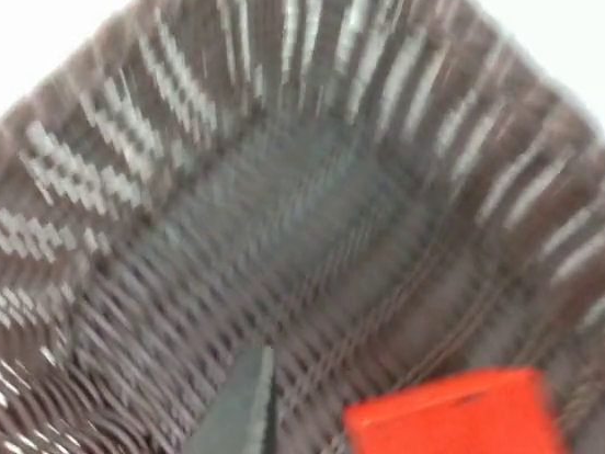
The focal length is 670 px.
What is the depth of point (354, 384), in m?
0.22
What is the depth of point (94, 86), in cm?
19.6
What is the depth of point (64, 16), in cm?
26.6
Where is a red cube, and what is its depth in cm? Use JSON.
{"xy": [452, 419], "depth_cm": 17.4}
